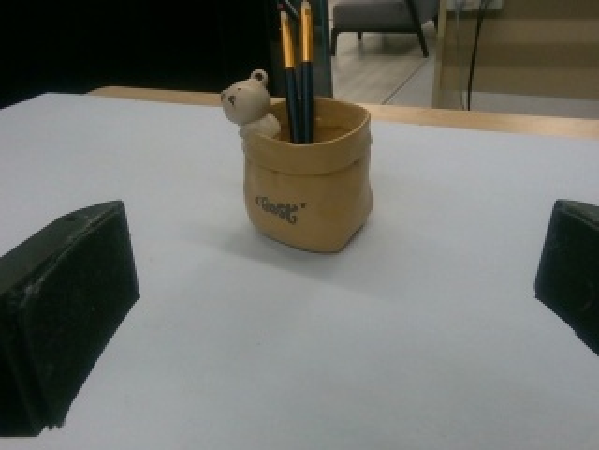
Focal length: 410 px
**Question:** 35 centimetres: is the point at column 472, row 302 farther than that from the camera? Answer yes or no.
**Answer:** no

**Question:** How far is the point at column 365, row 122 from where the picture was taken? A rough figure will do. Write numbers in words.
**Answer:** twenty-three centimetres

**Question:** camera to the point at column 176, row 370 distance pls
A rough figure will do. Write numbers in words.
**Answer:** twenty centimetres

